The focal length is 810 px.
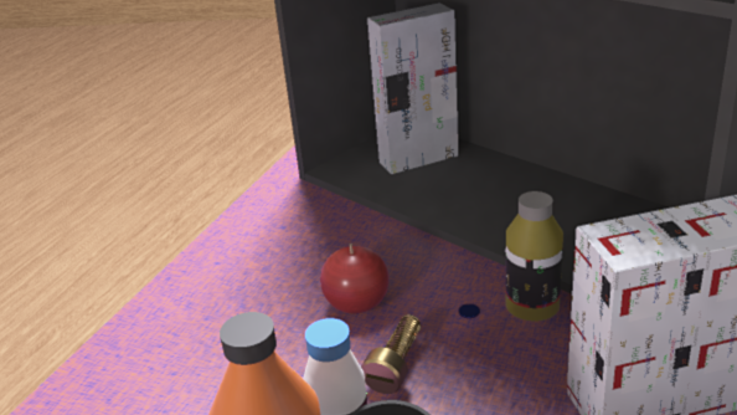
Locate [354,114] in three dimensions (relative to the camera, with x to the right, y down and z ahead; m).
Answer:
(-0.018, -0.121, 1.063)

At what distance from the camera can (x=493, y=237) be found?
870 mm

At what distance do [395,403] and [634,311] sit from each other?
0.180 metres

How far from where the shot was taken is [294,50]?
3.131 ft

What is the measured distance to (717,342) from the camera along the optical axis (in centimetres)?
60.2

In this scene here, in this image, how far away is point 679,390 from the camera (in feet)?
2.030

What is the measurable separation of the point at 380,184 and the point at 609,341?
460 millimetres

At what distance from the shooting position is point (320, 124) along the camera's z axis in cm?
102.4

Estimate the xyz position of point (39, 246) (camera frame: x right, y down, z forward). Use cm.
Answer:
(-98.3, 11.7, 246.0)

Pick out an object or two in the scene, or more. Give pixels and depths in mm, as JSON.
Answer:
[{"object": "box", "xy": [722, 303], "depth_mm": 583}]

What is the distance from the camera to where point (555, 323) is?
0.757 m

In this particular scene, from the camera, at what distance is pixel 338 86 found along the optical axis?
40.37 inches

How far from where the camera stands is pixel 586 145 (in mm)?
938

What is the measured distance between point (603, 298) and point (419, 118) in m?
0.462
